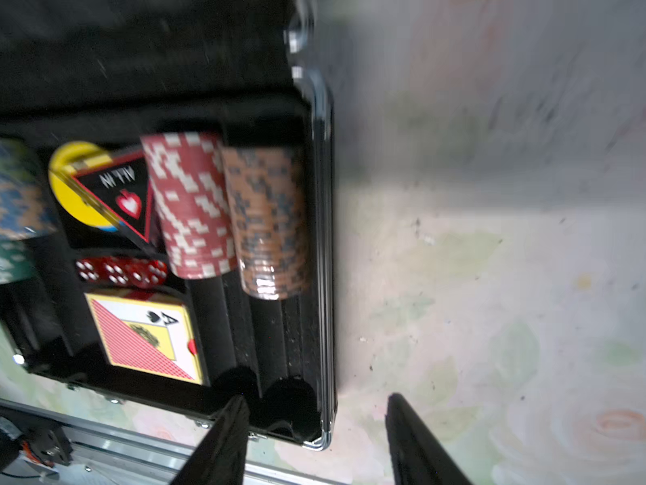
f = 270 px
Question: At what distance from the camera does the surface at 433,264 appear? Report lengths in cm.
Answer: 16.5 cm

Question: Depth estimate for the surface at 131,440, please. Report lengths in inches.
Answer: 12.3 in

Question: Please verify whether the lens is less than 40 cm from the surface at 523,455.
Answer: yep

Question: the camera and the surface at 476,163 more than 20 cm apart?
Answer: nope

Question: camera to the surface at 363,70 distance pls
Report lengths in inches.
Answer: 5.5 in

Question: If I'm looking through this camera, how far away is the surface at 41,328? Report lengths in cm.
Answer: 21.8 cm

